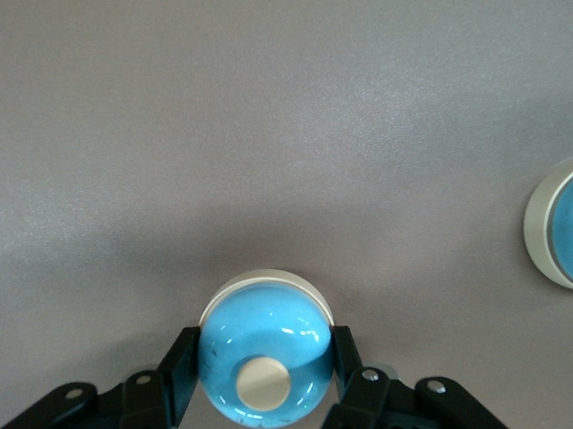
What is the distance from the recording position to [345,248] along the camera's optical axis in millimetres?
161

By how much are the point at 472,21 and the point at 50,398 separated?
0.702ft

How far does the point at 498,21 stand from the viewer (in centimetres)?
15.3

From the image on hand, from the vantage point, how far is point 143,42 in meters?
0.154

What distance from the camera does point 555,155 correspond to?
15.7 centimetres

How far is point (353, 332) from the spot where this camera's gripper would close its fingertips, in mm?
42

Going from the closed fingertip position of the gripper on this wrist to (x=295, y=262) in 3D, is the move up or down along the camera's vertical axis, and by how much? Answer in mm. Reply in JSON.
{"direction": "up", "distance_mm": 38}

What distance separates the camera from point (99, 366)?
6.54 inches

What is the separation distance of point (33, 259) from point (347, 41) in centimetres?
17.7

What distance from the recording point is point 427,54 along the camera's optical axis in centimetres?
15.4

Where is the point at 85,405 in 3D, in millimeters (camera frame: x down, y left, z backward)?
(56, 59, -100)

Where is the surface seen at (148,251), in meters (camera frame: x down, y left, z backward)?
(0.017, 0.066, -0.161)

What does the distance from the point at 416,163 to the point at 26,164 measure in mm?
179

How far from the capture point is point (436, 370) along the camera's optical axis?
0.544 ft

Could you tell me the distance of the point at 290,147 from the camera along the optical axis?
157mm

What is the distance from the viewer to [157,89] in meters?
0.155

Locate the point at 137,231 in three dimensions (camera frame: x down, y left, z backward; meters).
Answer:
(0.007, 0.070, -0.161)

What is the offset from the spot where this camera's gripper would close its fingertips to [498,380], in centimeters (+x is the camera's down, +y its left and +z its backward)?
(2.0, -11.2, -0.2)

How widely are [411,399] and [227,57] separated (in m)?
0.151

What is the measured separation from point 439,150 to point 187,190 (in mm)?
117

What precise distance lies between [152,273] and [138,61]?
9.7 centimetres

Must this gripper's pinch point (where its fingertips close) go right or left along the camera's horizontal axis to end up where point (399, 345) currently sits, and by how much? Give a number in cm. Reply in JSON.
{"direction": "right", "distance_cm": 6.4}
